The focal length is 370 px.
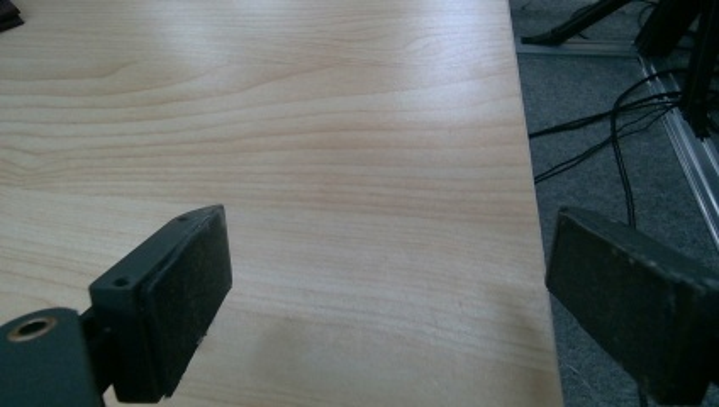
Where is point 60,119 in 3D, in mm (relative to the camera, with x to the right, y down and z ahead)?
(-146, -41, 179)

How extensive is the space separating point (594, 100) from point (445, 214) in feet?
3.900

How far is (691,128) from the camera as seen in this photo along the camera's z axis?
98.1 centimetres

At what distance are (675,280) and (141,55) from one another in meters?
0.244

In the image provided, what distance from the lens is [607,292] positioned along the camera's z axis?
0.076 m

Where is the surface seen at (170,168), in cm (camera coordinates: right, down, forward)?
(-8.0, -1.5, 15.5)

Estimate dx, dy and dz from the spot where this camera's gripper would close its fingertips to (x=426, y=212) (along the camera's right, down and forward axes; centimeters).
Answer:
(1.6, -0.3, 2.3)

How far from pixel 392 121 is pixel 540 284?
87mm

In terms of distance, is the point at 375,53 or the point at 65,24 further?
the point at 65,24

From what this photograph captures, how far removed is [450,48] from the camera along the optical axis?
185mm

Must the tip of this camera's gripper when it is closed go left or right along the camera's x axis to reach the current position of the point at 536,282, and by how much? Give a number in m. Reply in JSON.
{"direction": "right", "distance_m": 0.049}

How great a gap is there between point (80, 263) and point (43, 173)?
0.184 ft

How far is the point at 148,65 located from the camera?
0.197 meters

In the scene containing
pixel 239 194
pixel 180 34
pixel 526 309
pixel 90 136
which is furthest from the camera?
pixel 180 34

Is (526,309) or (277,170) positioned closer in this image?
(526,309)

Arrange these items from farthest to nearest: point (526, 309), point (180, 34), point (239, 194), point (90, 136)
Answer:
point (180, 34) → point (90, 136) → point (239, 194) → point (526, 309)

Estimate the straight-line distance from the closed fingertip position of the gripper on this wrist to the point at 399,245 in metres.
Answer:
0.019

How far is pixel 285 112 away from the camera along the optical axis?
0.169m

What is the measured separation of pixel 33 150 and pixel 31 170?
0.013m

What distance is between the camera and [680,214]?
2.820ft

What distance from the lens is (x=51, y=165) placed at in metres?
0.162

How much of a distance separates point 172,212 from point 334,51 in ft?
0.370

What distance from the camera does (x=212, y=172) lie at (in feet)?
0.501

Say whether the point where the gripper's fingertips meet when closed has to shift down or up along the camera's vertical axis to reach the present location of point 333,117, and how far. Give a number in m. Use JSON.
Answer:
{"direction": "up", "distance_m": 0.044}

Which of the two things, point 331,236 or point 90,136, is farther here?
point 90,136

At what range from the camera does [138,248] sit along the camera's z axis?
7.2cm

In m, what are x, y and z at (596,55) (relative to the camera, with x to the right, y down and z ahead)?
(0.767, -0.478, 1.182)
